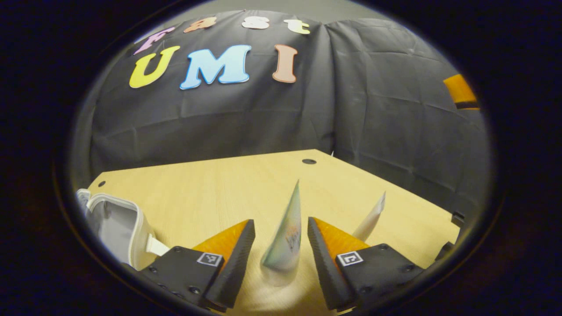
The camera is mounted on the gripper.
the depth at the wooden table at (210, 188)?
Approximately 0.35 m

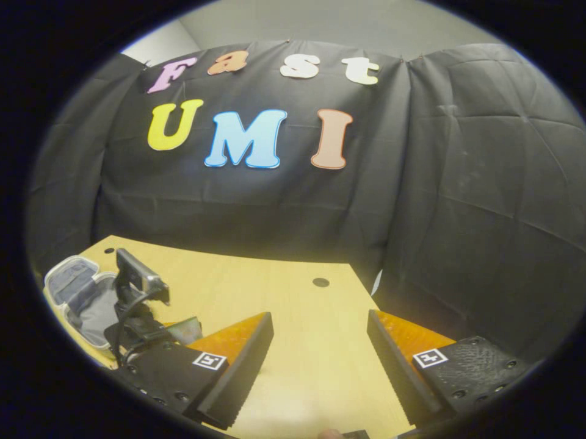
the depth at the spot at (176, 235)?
Approximately 0.80 m

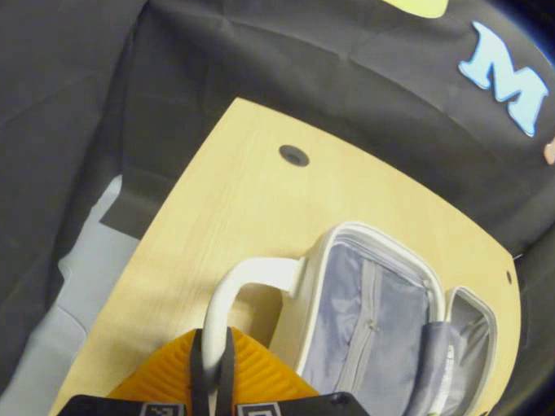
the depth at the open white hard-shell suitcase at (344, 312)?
Approximately 0.25 m

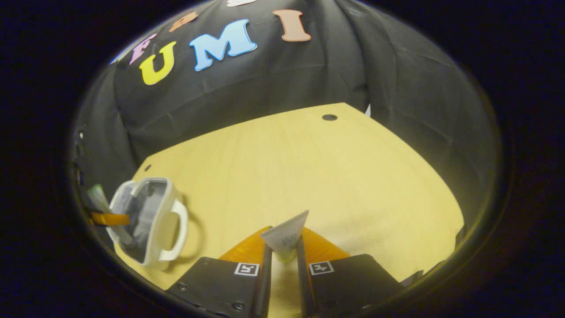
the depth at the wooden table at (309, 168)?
Approximately 0.28 m

